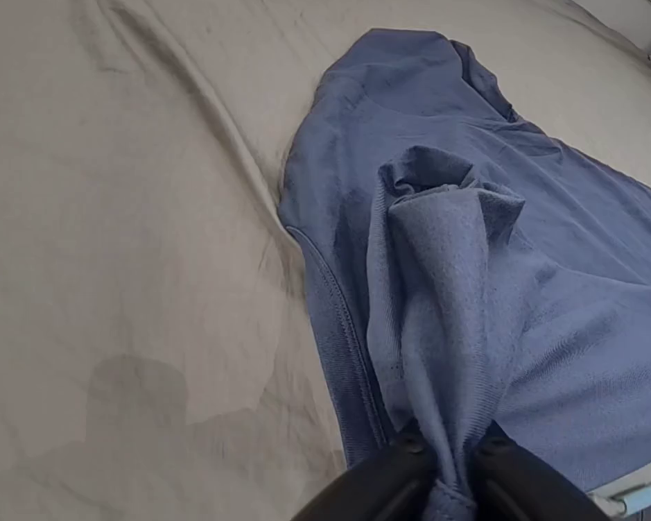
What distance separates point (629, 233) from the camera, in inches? 12.2 inches.
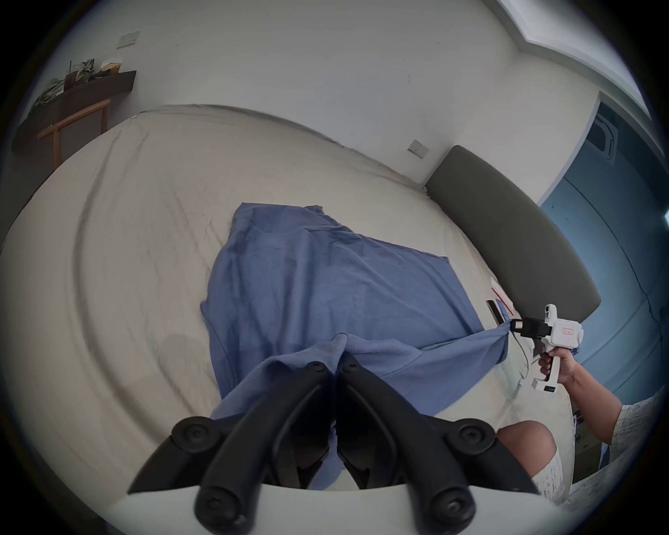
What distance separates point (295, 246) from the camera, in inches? 11.8 inches.
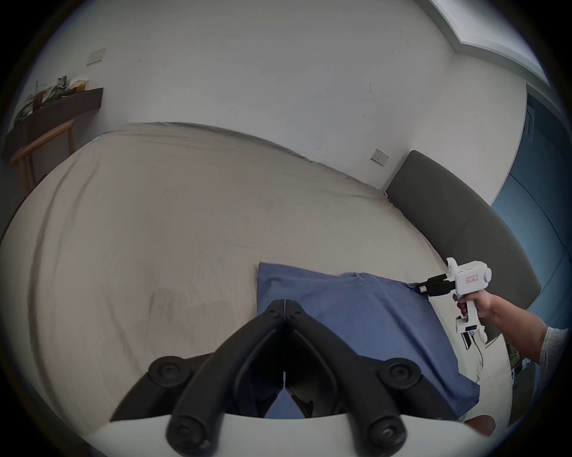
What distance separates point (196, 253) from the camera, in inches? 9.8 inches.
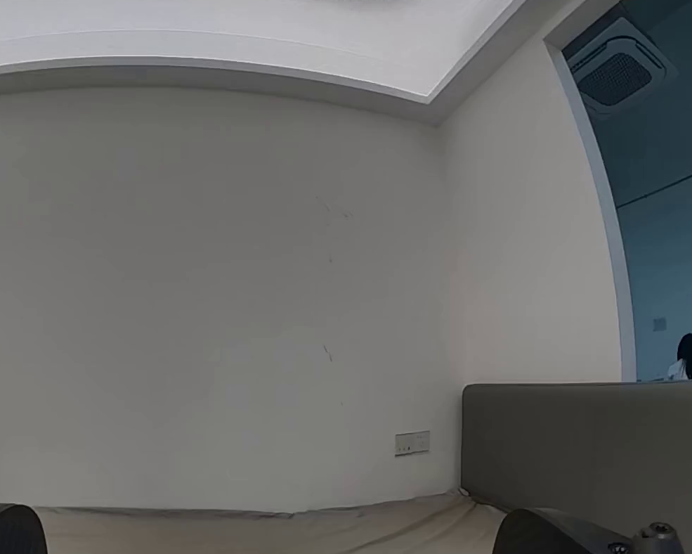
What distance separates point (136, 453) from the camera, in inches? 48.5 inches.
